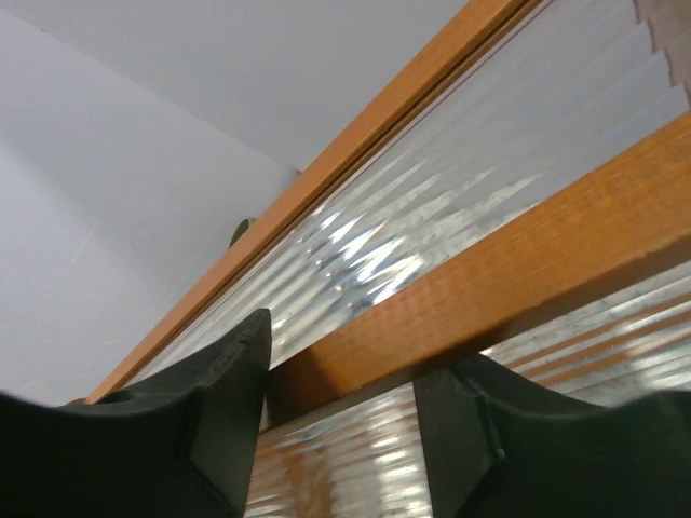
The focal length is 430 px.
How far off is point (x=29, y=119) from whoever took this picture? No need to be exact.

Around 717 millimeters.

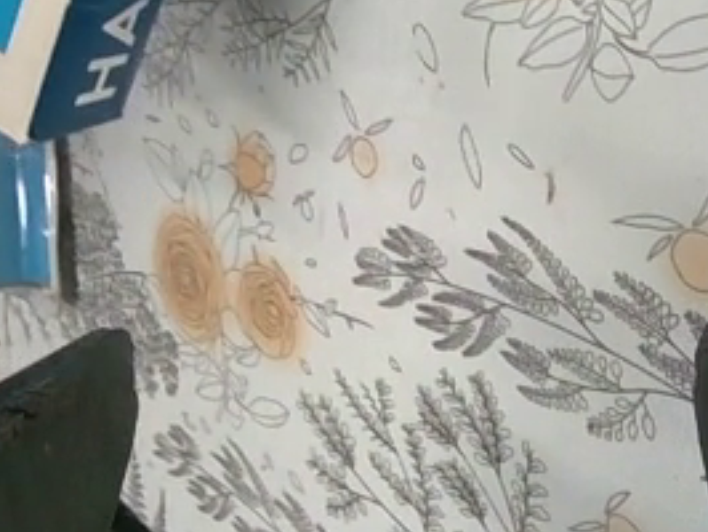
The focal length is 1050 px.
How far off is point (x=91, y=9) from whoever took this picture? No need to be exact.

Around 195 millimeters.

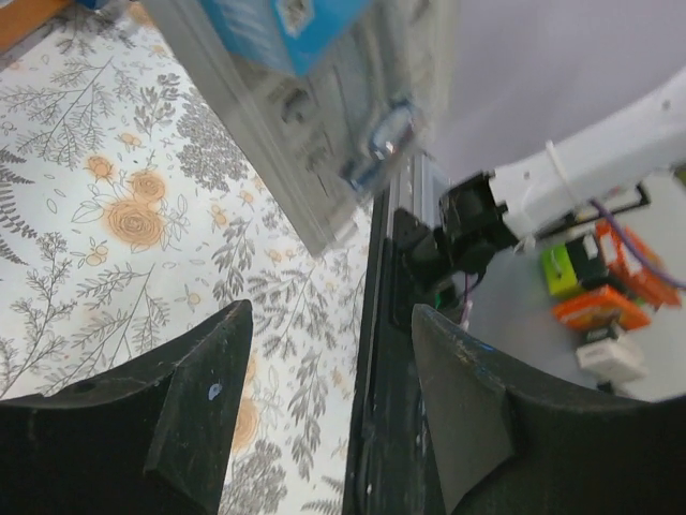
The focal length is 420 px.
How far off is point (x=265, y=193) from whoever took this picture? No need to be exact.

Around 446 millimeters.

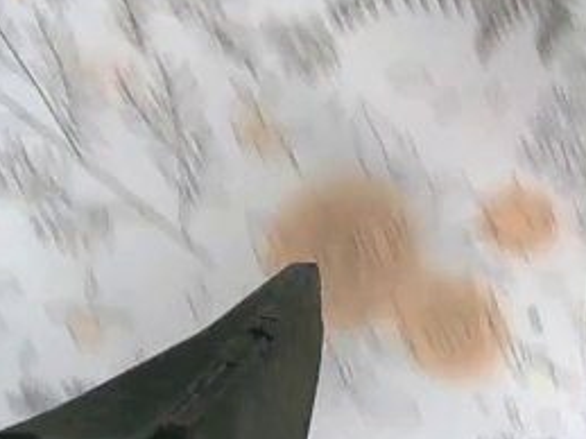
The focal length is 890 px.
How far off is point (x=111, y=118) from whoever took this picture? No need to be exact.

Around 269 millimeters.

